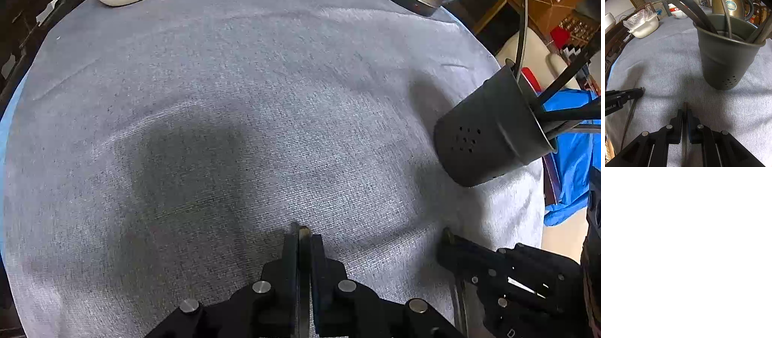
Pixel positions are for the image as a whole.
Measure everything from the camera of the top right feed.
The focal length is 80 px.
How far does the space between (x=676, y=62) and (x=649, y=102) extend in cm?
10.8

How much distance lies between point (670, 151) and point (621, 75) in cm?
30.1

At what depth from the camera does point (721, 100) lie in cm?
12.1

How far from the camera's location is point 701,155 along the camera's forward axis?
0.086 m

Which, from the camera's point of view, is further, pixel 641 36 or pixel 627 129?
pixel 641 36

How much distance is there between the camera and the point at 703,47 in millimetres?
77

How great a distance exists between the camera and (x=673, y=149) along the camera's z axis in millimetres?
97

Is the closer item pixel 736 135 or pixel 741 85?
pixel 736 135

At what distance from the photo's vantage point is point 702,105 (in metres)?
0.124

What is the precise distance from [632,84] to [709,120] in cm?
21.1

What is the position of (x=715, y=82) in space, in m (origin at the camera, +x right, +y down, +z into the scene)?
(0.041, -0.002, 0.114)

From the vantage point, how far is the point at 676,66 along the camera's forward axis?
0.569ft

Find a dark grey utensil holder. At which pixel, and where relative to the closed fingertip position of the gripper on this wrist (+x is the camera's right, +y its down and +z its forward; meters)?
[724, 61], offset (0.042, -0.070, -0.056)

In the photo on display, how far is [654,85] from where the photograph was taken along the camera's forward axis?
163mm

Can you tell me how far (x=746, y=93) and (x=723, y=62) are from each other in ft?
0.300

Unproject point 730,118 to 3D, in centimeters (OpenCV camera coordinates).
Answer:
(6.9, 5.3, 10.6)

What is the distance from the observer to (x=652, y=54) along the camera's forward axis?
220 mm
